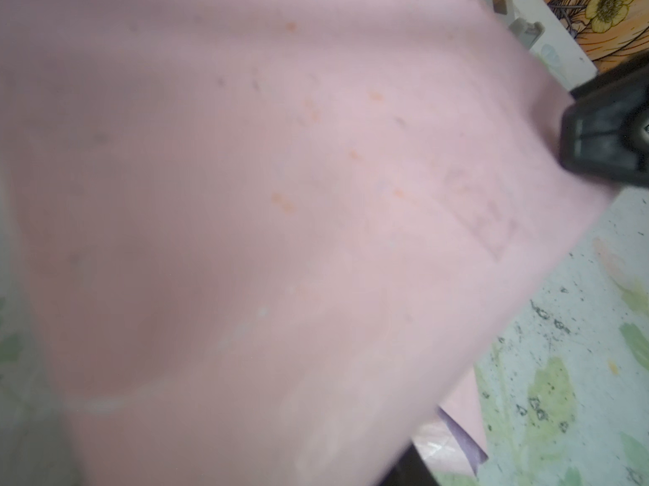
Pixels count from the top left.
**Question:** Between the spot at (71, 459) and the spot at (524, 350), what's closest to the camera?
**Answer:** spot at (71, 459)

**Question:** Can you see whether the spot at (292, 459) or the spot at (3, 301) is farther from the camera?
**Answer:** spot at (3, 301)

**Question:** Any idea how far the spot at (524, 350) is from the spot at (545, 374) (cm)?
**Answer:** 1.6

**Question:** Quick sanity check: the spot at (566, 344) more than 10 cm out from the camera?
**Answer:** yes

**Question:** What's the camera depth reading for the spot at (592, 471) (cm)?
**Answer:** 14.1

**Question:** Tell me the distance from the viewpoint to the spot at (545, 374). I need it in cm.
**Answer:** 15.2

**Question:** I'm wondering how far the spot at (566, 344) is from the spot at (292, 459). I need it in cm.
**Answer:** 19.6

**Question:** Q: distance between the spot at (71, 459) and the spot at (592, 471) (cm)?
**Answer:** 21.6

